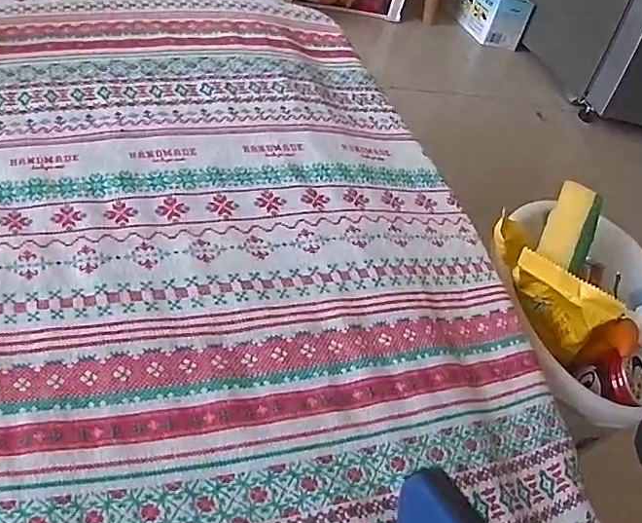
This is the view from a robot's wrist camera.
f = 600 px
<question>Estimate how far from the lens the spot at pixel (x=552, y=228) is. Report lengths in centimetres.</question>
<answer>36.6</answer>
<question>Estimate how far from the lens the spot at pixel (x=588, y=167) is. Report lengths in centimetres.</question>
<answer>119.5</answer>
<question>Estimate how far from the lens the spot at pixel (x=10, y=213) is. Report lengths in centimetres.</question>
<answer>27.7</answer>
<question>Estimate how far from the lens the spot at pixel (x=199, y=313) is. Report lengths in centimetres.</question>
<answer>27.2</answer>
